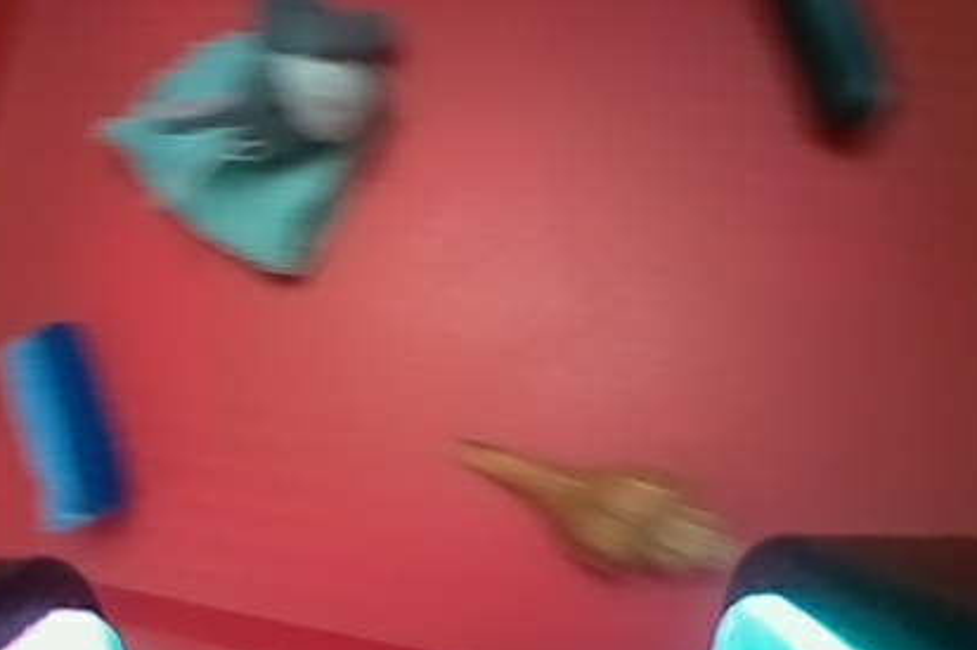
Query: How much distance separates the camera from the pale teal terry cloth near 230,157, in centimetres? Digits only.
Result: 33.0
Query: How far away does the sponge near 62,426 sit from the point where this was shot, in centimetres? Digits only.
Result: 30.2
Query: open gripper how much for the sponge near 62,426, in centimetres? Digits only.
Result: 3.2
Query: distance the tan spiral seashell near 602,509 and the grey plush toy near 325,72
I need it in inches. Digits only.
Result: 7.9
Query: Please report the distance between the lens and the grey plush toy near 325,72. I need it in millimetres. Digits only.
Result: 313
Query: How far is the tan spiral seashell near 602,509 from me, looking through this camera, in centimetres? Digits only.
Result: 28.1
